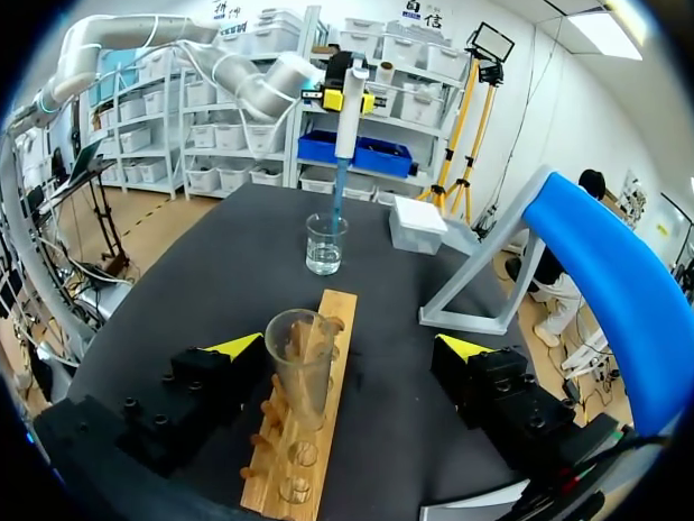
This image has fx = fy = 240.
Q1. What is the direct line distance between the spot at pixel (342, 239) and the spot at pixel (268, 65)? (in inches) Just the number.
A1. 89.3

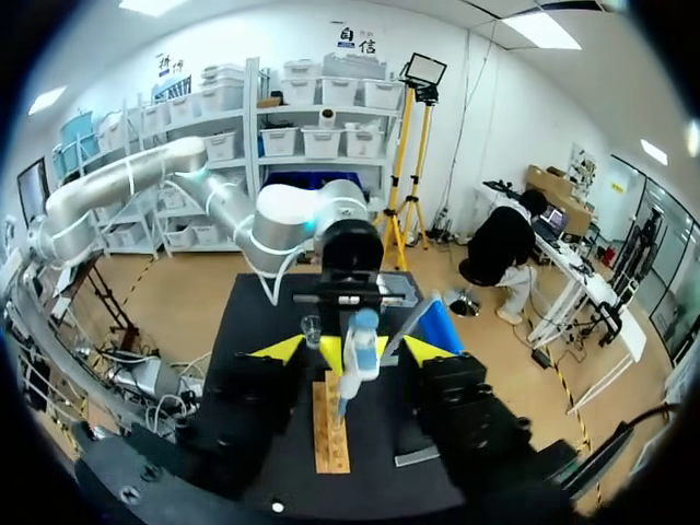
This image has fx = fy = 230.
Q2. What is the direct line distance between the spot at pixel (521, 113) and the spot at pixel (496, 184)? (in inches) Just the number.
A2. 47.4

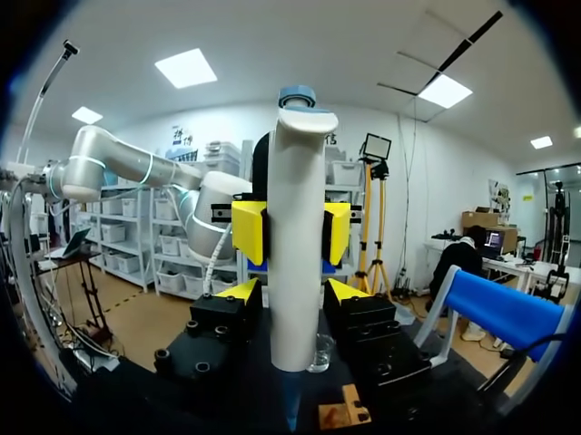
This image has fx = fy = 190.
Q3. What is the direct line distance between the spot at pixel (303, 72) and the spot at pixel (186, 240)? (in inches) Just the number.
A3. 87.8

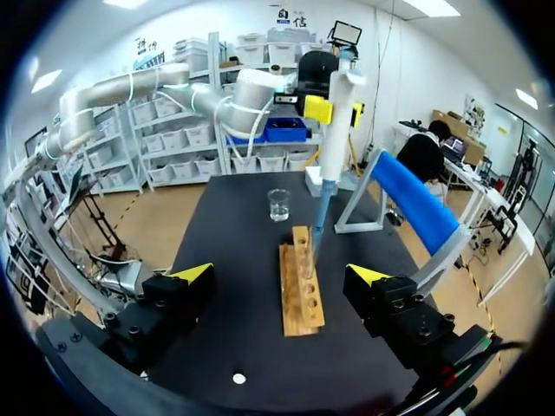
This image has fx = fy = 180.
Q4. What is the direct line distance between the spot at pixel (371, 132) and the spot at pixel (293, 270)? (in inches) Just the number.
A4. 103.1

